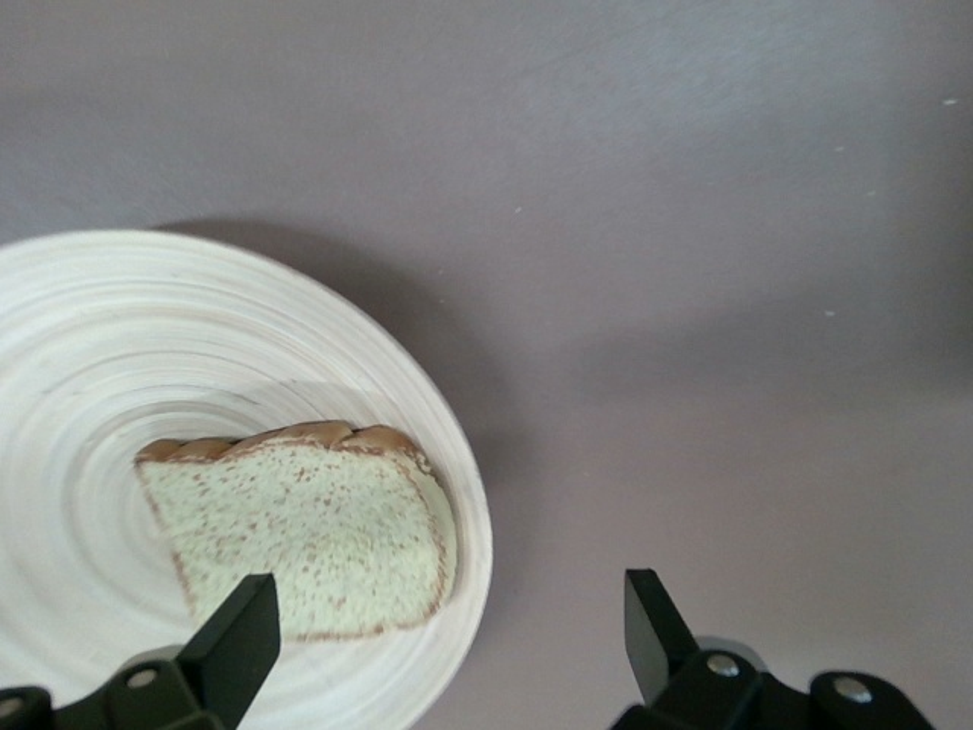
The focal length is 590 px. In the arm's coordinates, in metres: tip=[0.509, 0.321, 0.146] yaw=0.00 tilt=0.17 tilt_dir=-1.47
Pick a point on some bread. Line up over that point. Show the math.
Bread: pixel (297, 533)
Where the gripper would land: (458, 445)
Gap right in the picture: about -0.075 m
Gap up in the picture: about -0.044 m
Picture right, in the arm's axes = (cos(yaw), sin(yaw)) = (cos(0.00), sin(0.00)) = (1.000, 0.000)
Picture up, in the arm's axes = (-sin(yaw), cos(yaw)) = (0.000, 1.000)
Move = gap right * picture right + gap up * picture up = -0.075 * (1.000, 0.000) + (-0.044) * (0.000, 1.000) = (-0.075, -0.044) m
Goal = tip + move = (0.509, 0.321) + (-0.075, -0.044) = (0.434, 0.277) m
Distance to move = sqrt((-0.075)^2 + (-0.044)^2) = 0.087 m
Lined up already (within 0.02 m)? 0.087 >= 0.02, so no
